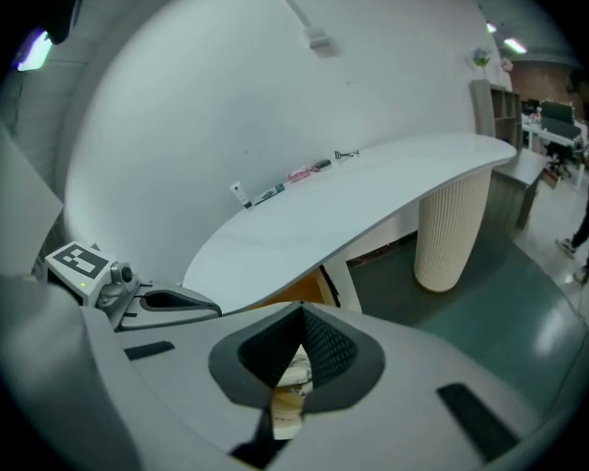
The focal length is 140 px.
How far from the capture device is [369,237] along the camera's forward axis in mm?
863

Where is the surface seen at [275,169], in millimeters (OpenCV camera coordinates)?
(-93, -314, 657)

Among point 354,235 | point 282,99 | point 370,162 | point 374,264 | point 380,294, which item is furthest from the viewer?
point 374,264

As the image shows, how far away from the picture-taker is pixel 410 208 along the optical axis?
0.759 metres

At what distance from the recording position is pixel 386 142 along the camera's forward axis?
0.545 meters

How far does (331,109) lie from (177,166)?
2.725ft

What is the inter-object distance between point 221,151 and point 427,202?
0.924m

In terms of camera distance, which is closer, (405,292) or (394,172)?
(394,172)

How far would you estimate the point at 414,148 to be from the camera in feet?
1.170

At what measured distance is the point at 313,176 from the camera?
0.554 m

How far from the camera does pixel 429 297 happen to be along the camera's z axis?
56.8cm

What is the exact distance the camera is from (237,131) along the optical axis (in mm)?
564

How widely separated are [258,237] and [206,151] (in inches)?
24.05

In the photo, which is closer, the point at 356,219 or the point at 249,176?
the point at 356,219

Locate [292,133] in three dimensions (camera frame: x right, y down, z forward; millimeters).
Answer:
(-12, -458, 572)

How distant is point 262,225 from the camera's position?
0.394 metres

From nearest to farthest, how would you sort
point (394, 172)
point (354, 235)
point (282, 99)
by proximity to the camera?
1. point (354, 235)
2. point (394, 172)
3. point (282, 99)

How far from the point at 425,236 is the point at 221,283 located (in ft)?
2.491

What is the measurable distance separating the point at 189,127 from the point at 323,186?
737 mm

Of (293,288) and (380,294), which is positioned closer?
(293,288)

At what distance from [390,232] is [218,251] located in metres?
0.962

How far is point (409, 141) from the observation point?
1.404 ft

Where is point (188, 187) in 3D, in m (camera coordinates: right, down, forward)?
(-0.592, -0.263, 0.696)
